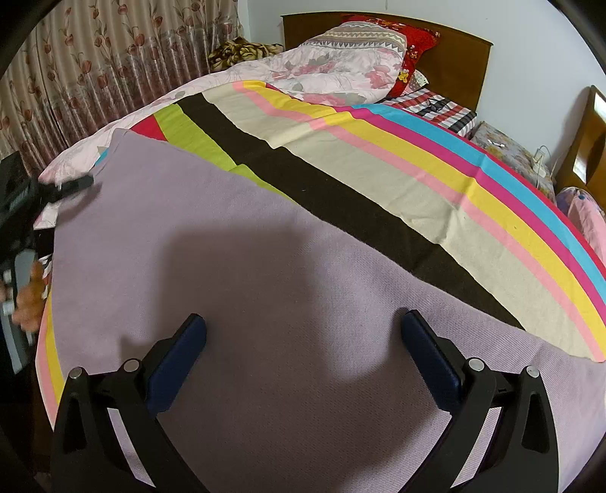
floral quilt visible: yes
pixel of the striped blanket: [436, 182]
